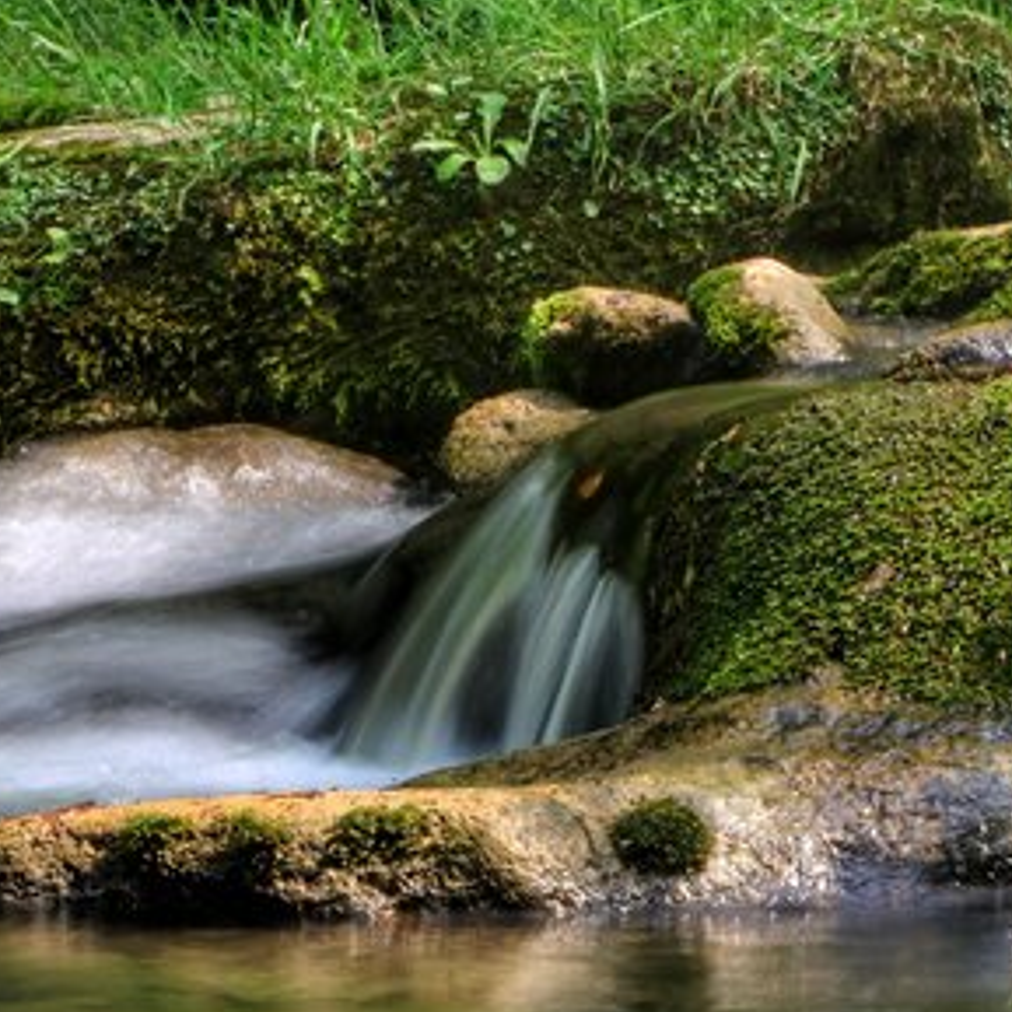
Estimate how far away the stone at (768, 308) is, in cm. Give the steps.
Opposite edges: (691, 314), (841, 315)
Real span ~ 29.4 cm
Apparent span = sqrt((841 - 691)**2 + (315 - 314)**2) = 150 px
Focal length ~ 2920 px
Distance from the camera = focal length * real span / apparent span = 2920 * 29.4 / 150 = 572.3 cm
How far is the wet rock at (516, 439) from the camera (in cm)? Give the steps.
Opposite edges: (445, 480), (568, 398)
Real span ~ 30.2 cm
Apparent span = sqrt((568 - 445)**2 + (480 - 398)**2) = 148 px
Distance from the camera = focal length * real span / apparent span = 2920 * 30.2 / 148 = 595.8 cm
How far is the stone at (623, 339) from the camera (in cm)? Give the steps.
Opposite edges: (523, 346), (701, 346)
Real span ~ 36.1 cm
Apparent span = 701 - 523 = 178 px
Distance from the camera = focal length * real span / apparent span = 2920 * 36.1 / 178 = 592.2 cm
